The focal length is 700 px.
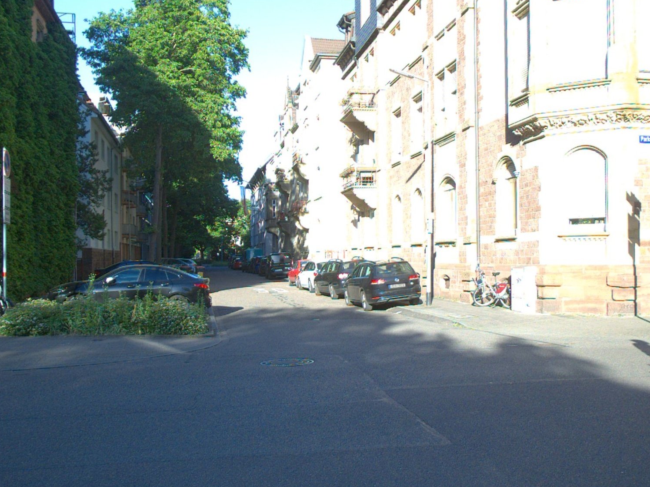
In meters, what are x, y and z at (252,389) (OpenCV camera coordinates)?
(-0.78, 1.51, 7.61)

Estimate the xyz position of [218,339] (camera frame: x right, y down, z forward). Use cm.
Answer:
(-212, 183, 1408)

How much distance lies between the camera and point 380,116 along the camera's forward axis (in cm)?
3243

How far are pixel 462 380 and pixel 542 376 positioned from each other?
3.38 ft

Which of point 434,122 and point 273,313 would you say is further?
point 434,122

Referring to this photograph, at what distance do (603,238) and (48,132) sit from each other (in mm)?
21213

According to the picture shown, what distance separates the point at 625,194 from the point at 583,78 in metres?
2.88

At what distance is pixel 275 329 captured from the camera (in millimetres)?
15918

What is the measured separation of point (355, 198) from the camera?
117ft

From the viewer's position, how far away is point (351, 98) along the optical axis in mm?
33452

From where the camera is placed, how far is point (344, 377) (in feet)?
27.7

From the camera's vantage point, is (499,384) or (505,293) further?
(505,293)

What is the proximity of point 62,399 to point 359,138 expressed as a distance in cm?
3014

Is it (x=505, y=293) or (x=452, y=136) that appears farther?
(x=452, y=136)

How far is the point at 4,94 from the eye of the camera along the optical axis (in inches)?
771

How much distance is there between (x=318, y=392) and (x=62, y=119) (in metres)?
26.8

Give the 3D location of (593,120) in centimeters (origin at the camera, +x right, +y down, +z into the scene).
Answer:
(644, -282, 1676)

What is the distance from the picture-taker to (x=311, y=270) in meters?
32.9

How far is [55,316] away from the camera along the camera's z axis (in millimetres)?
14472

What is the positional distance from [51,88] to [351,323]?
1935 cm

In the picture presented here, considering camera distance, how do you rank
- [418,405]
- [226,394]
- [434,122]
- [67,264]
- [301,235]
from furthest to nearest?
[301,235], [67,264], [434,122], [226,394], [418,405]

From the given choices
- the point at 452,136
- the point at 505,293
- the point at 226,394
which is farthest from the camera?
the point at 452,136

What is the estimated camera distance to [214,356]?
10.9 m
